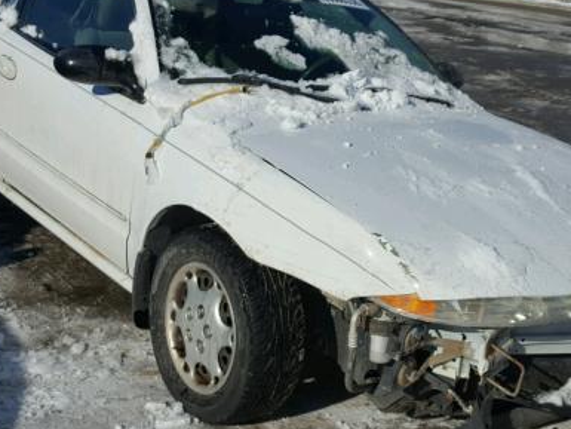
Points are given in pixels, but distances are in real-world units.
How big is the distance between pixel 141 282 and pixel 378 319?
1137 mm

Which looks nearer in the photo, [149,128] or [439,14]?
[149,128]

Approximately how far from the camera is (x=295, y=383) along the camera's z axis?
129 inches

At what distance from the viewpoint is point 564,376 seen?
9.84 feet

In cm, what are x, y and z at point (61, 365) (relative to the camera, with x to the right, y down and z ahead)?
(-89, 60, 383)

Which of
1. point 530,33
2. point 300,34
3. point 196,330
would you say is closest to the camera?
point 196,330

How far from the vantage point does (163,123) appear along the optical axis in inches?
144

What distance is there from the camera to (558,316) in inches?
114

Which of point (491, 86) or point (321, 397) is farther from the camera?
point (491, 86)

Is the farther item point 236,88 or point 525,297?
point 236,88

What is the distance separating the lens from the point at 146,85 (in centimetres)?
386

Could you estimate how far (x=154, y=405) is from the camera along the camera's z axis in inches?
139

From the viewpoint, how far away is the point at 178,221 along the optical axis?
11.9 ft

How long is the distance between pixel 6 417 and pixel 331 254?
4.48 ft

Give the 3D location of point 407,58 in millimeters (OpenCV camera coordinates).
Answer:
(620, -794, 4768)

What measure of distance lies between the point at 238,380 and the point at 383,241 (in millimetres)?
736

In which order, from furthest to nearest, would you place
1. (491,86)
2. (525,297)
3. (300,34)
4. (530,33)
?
(530,33) → (491,86) → (300,34) → (525,297)

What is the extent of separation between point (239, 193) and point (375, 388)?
2.61 feet

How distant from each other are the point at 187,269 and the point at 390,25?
7.07 feet

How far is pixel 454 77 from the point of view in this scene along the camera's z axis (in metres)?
4.86

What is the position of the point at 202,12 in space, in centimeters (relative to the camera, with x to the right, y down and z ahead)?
(-37, -90, 423)

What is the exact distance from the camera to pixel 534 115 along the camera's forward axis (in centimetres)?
938

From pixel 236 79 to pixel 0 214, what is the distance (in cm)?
217
